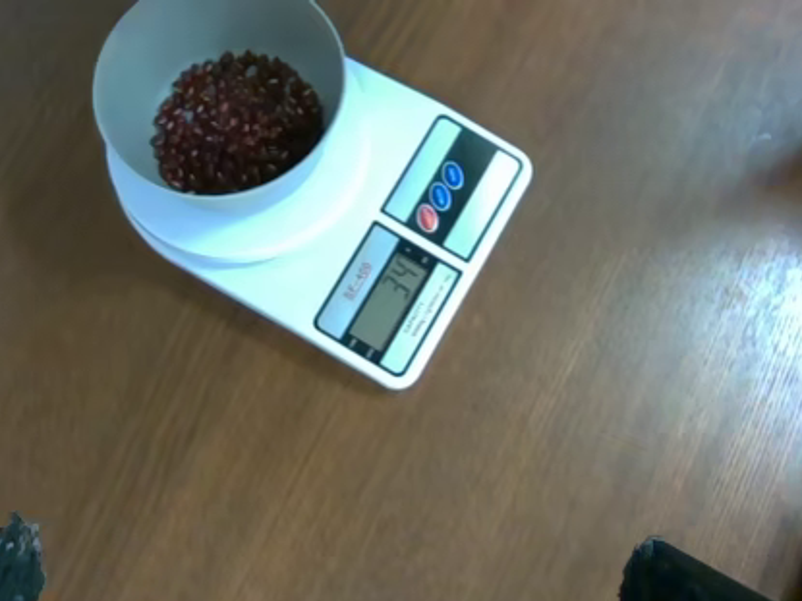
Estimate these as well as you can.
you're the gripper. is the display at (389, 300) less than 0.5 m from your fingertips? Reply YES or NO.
YES
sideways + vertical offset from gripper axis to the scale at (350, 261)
right 0.005 m; down 0.035 m
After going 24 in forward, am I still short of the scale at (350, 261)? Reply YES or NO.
NO
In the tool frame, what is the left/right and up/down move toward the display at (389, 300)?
right 0.026 m; down 0.053 m
